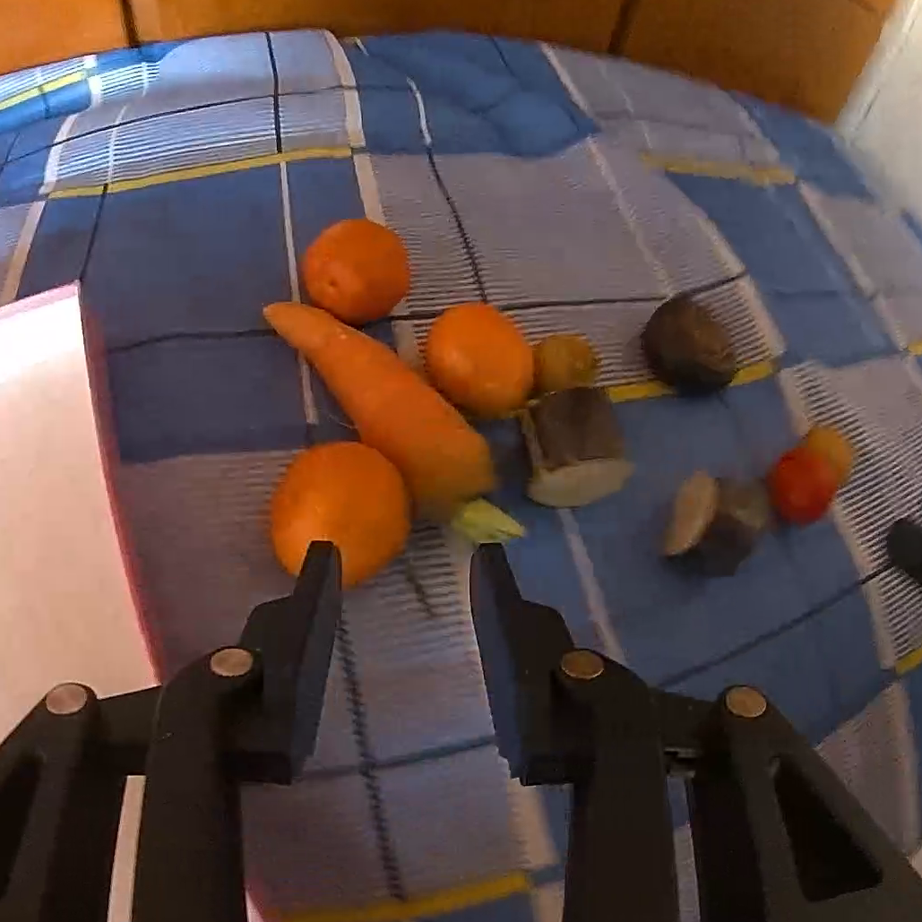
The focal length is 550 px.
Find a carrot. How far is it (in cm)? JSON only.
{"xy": [439, 453], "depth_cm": 15.9}
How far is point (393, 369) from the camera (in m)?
0.178
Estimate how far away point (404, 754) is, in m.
0.133
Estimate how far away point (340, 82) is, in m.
0.271
